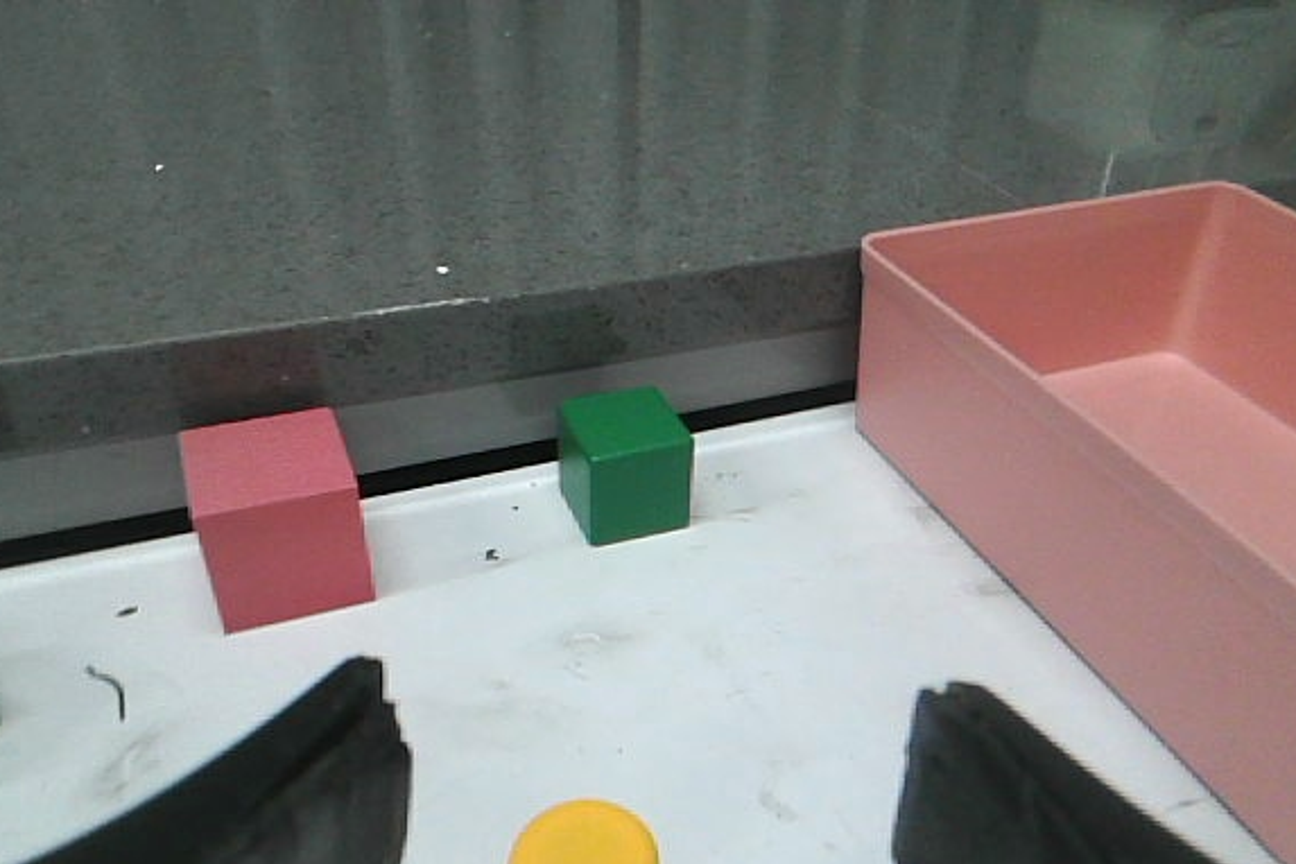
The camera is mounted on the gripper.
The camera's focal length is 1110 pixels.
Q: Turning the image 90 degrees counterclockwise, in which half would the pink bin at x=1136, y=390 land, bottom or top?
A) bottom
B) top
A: B)
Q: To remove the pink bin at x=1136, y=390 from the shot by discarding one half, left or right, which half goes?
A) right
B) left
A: A)
